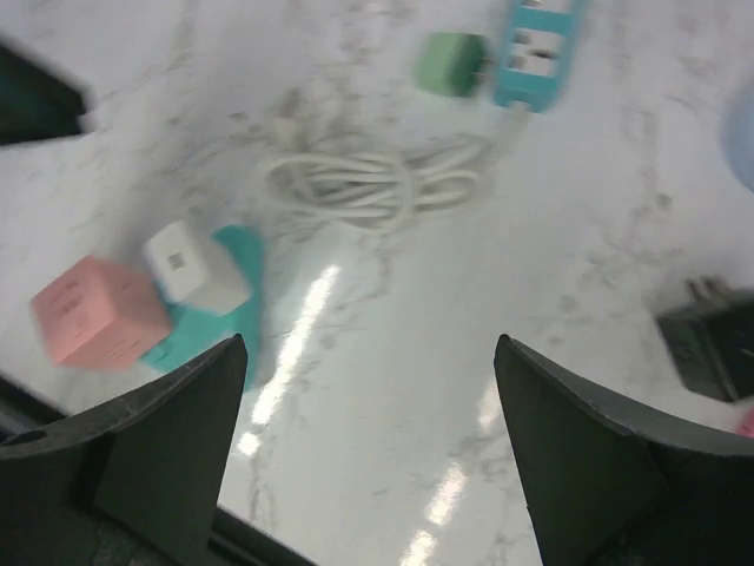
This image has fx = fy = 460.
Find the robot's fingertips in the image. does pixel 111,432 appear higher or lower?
In the image, pixel 111,432 appears lower than the robot's fingertips.

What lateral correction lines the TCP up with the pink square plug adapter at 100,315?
I'd say 18.3 cm to the left.

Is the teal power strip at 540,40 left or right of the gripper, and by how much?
12.8 cm to the right, more or less.

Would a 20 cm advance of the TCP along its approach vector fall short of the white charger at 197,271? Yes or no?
no

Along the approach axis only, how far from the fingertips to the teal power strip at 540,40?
Approx. 27.9 cm.

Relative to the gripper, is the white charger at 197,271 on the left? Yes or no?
yes

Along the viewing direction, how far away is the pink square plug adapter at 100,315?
30.9 cm.

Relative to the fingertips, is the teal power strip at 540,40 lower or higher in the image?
In the image, the teal power strip at 540,40 appears higher than the fingertips.

